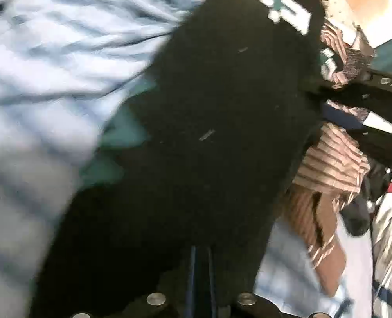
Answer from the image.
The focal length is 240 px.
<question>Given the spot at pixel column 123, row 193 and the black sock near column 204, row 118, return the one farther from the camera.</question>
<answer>black sock near column 204, row 118</answer>
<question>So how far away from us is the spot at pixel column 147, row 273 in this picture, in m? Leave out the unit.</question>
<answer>0.121</answer>
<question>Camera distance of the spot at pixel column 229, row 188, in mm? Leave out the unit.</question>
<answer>150</answer>
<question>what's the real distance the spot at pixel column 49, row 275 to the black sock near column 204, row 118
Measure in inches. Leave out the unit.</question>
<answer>5.2</answer>
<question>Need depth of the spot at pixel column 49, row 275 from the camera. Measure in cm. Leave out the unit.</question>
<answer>10.0</answer>
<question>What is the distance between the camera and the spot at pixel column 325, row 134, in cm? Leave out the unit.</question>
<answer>26.2</answer>
